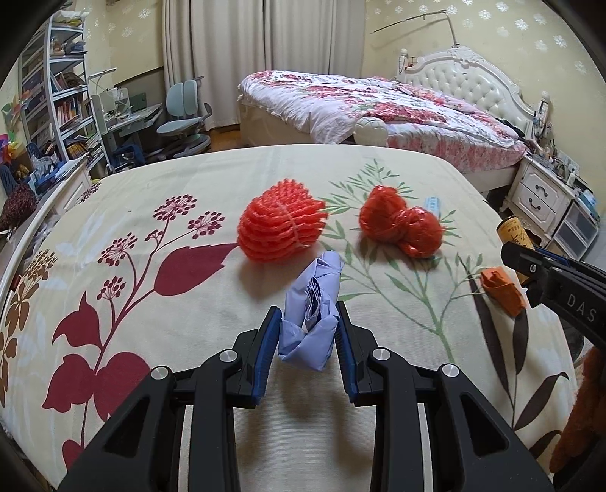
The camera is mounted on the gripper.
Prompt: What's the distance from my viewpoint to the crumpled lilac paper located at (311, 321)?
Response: 10.0 cm

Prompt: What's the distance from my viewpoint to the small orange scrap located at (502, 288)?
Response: 14.6 cm

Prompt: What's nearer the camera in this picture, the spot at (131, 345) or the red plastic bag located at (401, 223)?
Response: The spot at (131, 345)

